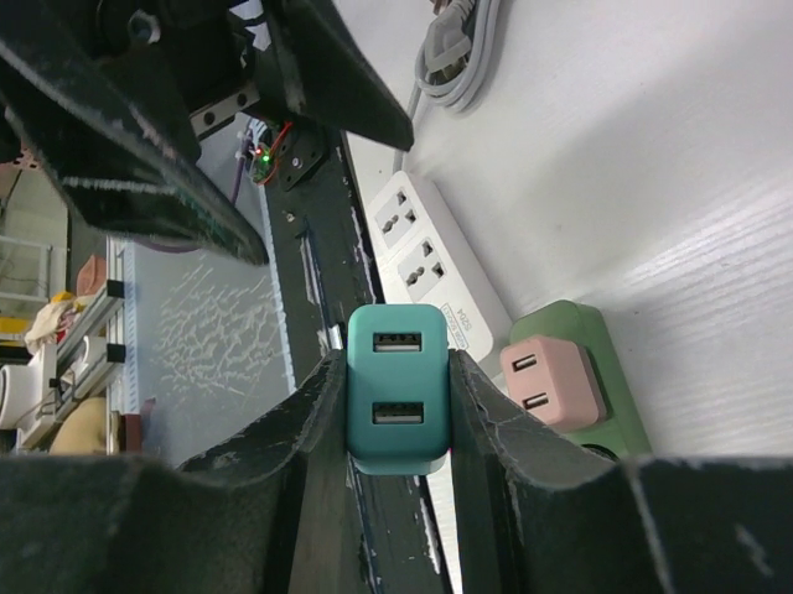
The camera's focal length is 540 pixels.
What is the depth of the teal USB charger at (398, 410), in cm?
13.4
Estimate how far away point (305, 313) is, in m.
0.486
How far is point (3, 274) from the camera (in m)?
4.361
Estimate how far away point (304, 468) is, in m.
0.072
